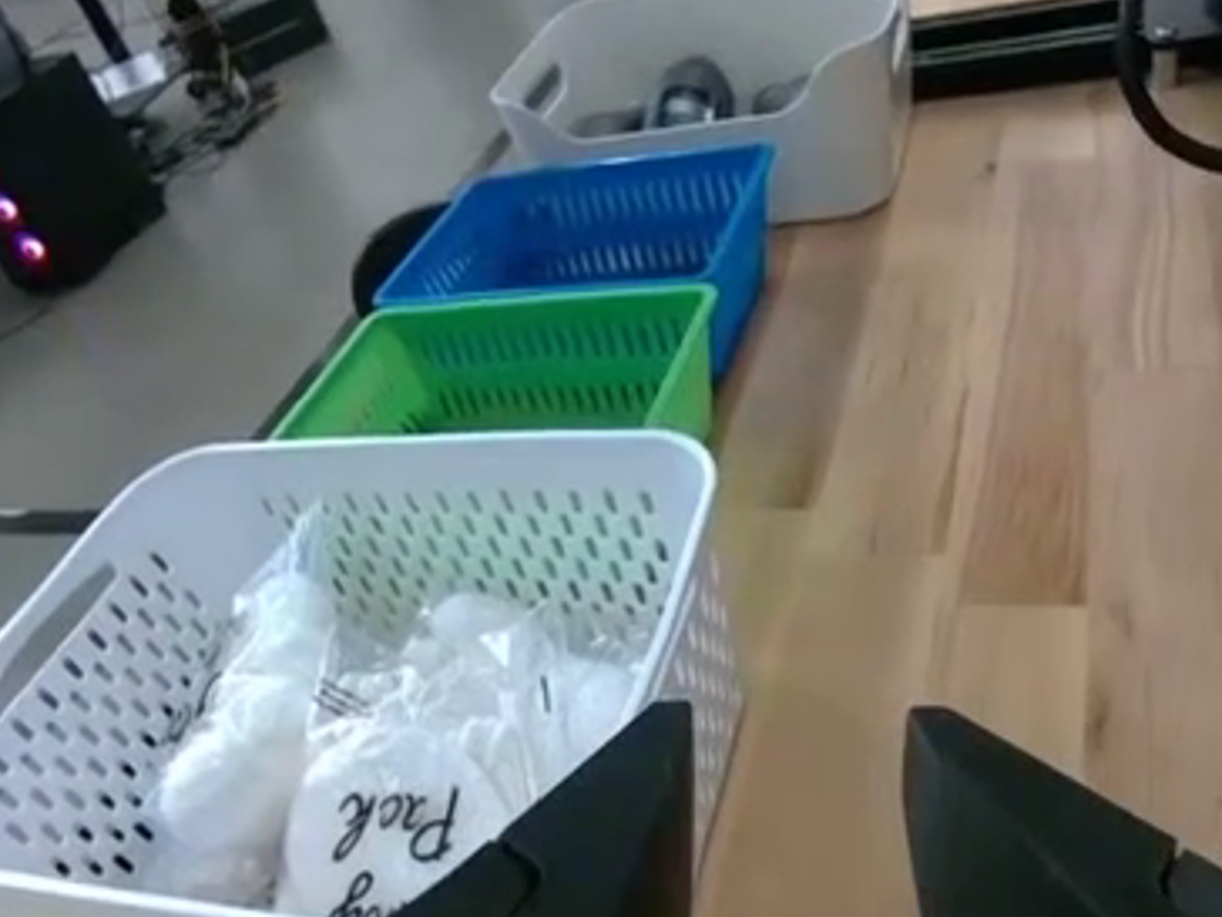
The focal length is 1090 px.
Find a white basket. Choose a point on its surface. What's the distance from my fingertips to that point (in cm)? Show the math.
Where the fingertips would meet: pixel (809, 774), depth ≈ 11.0 cm
White basket: pixel (780, 21), depth ≈ 58.3 cm
Forward = object depth − fingertip depth = 58.3 − 11.0 = 47.3 cm
Right of the fingertips ≈ 2.9 cm
Down from the fingertips ≈ -32.1 cm
Distance = √(forward² + right² + down²) = √(47.3² + 2.9² + (-32.1)²) = 57.2 cm
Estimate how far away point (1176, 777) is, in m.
0.277
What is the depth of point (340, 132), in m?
3.654
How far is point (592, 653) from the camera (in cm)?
31.0
